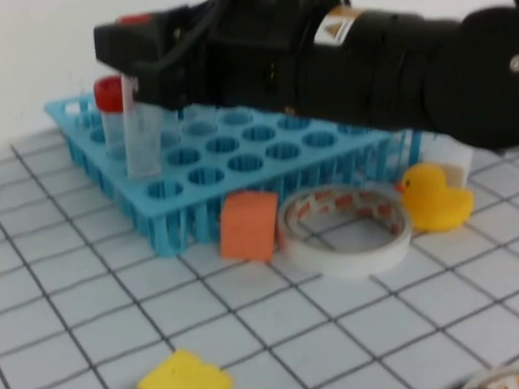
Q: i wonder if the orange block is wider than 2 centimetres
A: Yes
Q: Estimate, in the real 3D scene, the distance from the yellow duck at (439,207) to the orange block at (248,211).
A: Around 14.0 centimetres, point to point.
